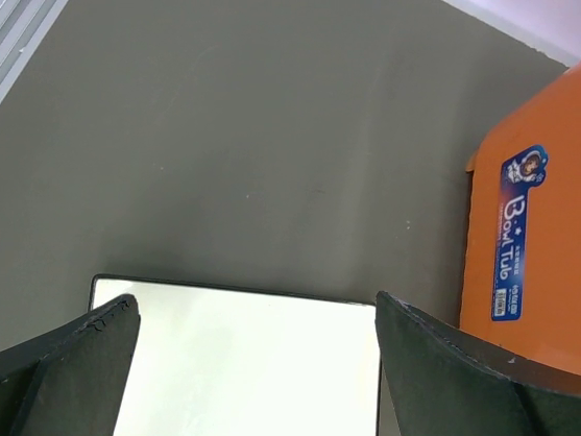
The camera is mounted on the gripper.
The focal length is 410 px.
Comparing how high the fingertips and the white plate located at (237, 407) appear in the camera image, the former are higher.
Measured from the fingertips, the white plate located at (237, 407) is 17 cm away.
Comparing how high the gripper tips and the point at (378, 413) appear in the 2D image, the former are higher.
